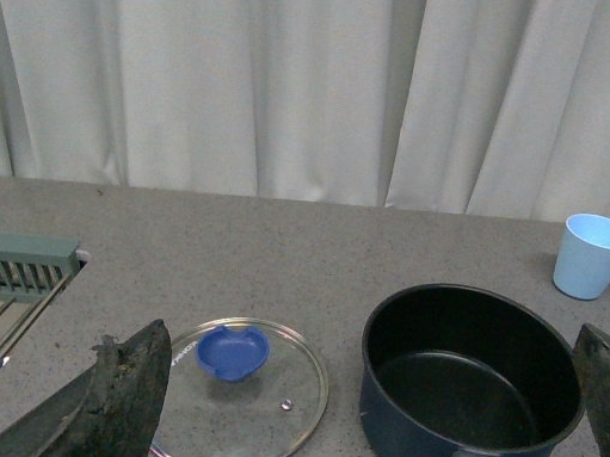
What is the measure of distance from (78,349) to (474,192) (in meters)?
0.559

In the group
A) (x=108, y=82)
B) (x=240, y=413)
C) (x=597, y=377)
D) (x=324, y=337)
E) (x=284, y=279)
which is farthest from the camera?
(x=108, y=82)

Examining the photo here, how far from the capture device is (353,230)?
0.672m

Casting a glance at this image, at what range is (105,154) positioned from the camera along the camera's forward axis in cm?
75.2

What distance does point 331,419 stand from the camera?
15.74 inches

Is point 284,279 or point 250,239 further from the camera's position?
point 250,239

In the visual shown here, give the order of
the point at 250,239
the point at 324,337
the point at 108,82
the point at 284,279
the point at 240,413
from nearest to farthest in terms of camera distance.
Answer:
the point at 240,413 < the point at 324,337 < the point at 284,279 < the point at 250,239 < the point at 108,82

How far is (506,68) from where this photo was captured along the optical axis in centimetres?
61.8

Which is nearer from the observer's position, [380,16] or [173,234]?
[380,16]

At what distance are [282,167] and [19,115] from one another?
40.3 centimetres

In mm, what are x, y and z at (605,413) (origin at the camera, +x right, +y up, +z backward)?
(56, -34, -84)

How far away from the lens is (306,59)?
0.638 meters

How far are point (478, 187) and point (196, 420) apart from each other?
0.514m

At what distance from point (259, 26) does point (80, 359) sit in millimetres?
451

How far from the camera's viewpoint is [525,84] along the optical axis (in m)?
0.601

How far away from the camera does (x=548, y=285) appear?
57.9 cm

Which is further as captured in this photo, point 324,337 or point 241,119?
point 241,119

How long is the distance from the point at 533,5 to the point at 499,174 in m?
0.223

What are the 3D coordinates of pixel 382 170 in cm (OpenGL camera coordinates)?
(11.6, 8.7, -71.1)

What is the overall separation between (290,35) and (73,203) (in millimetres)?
394

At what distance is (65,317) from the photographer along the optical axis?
50.7 centimetres

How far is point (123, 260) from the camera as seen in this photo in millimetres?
595

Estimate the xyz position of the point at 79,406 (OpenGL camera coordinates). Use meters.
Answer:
(-0.034, -0.027, -0.071)
